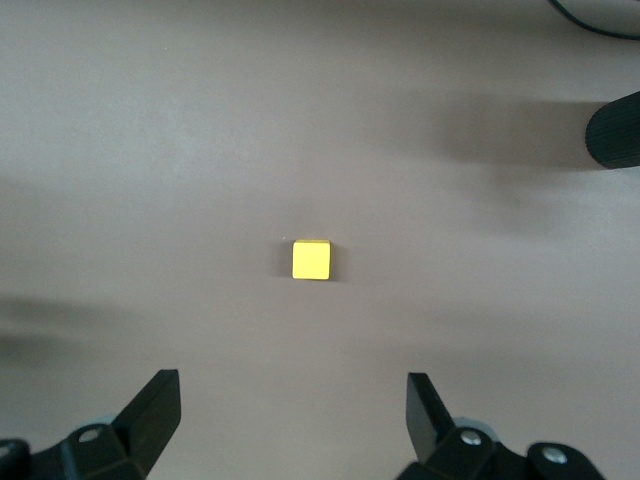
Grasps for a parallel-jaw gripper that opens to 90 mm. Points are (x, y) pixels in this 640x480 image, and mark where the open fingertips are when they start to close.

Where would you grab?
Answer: [[288, 257], [336, 257]]

